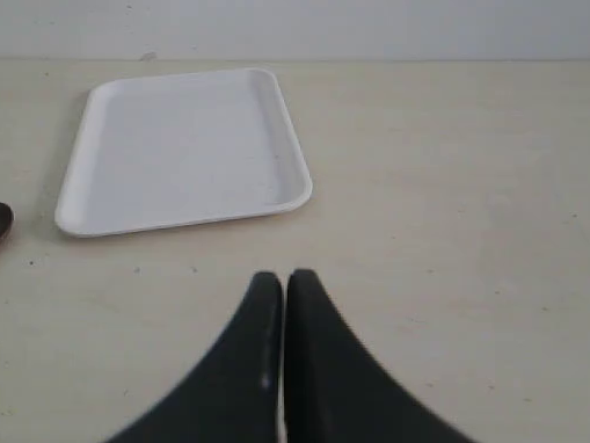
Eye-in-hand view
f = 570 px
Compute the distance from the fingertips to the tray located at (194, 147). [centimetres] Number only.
41.3
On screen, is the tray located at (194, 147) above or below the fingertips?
above
